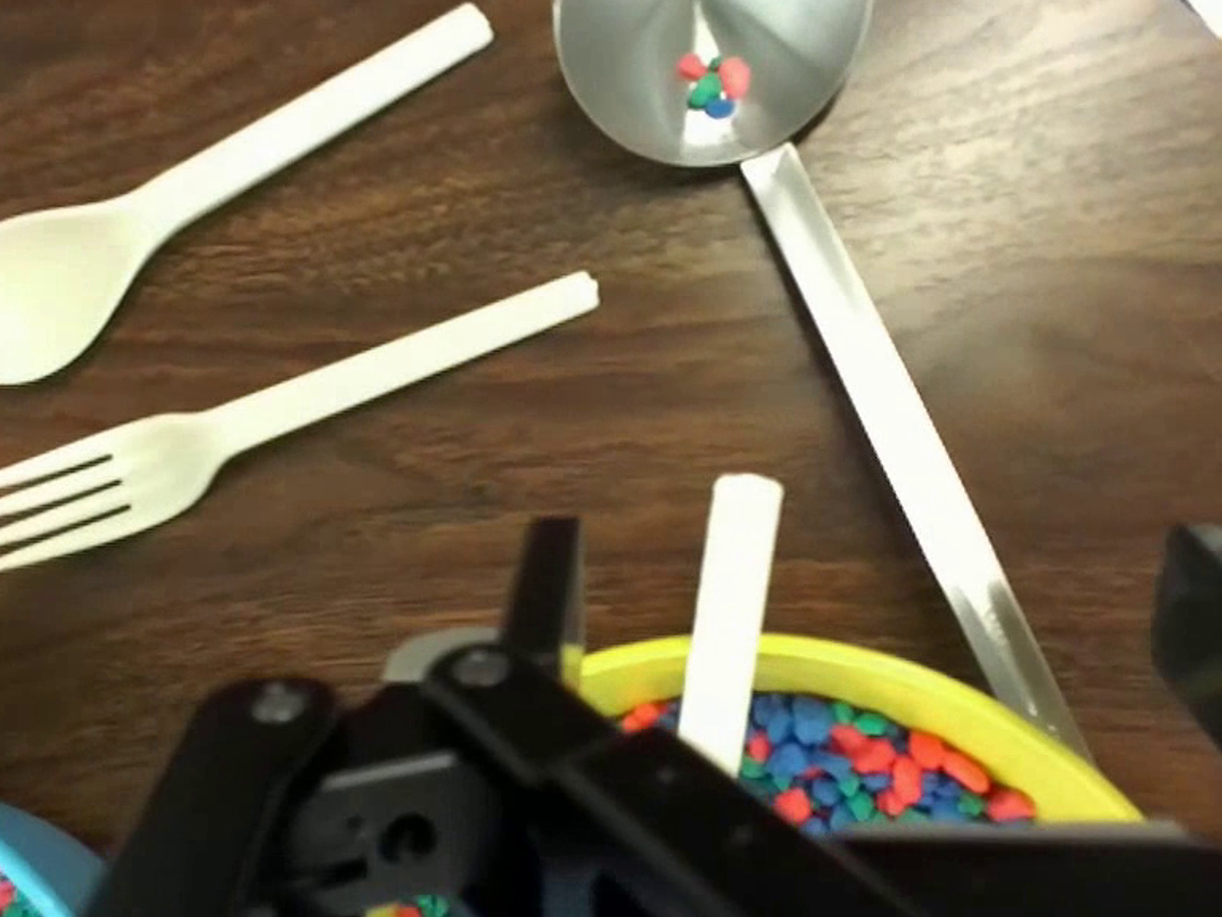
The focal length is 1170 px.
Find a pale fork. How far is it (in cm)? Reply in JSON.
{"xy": [113, 481], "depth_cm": 27.1}
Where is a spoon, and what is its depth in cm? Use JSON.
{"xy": [29, 287], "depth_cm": 26.9}
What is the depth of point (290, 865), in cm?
9.1
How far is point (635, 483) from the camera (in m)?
0.264
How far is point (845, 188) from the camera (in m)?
0.262
